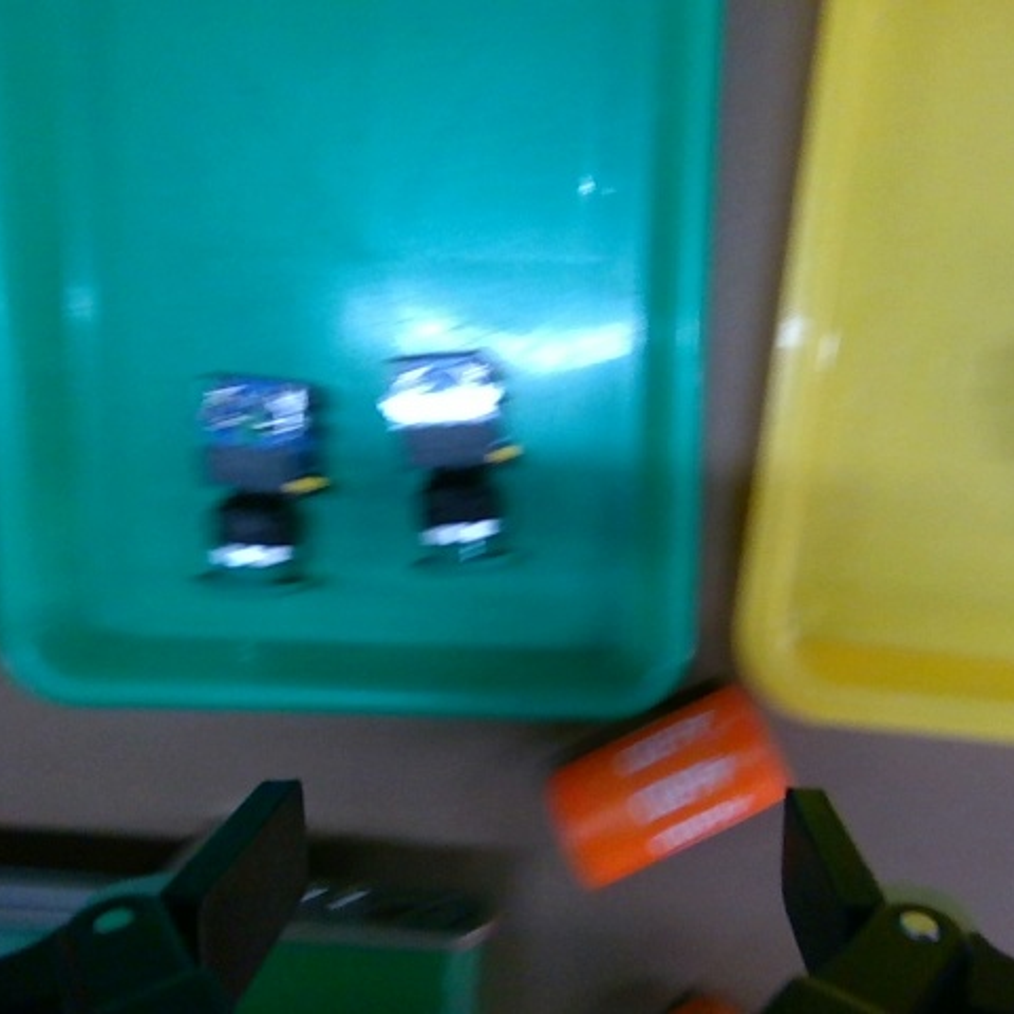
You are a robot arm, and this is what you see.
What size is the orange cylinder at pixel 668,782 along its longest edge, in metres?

0.085 metres.

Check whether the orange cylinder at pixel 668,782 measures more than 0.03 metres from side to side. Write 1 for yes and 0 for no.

1

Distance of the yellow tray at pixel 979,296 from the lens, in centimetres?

30.8 centimetres.

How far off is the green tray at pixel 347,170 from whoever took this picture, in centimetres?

29.8 centimetres.

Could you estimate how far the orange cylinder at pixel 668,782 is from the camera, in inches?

11.6 inches.

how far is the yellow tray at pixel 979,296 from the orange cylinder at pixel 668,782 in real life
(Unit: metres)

0.215 metres.

